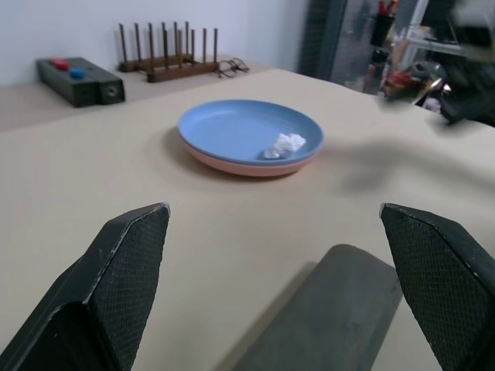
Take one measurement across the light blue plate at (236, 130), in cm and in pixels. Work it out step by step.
Real size ≈ 18.7 cm
Endpoints: (178, 126), (322, 138)
Size in pixels = √((322 − 178)² + (138 − 126)²) = 144 px
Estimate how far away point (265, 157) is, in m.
0.384
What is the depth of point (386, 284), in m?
0.206
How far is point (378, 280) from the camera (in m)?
0.208
